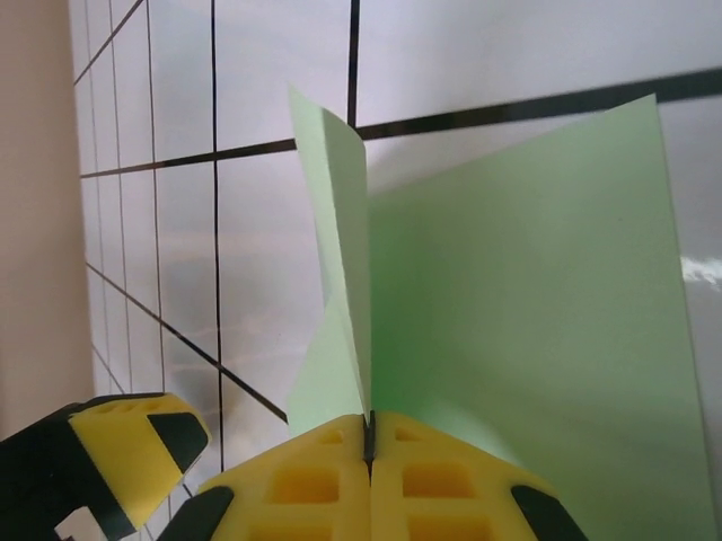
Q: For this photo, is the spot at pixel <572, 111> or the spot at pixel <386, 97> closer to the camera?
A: spot at pixel <572, 111>
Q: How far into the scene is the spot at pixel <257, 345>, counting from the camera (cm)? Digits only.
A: 18.2
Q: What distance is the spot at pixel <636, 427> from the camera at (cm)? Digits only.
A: 7.4
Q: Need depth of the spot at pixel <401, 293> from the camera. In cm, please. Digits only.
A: 11.5
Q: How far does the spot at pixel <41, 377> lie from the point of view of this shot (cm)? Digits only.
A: 54.1
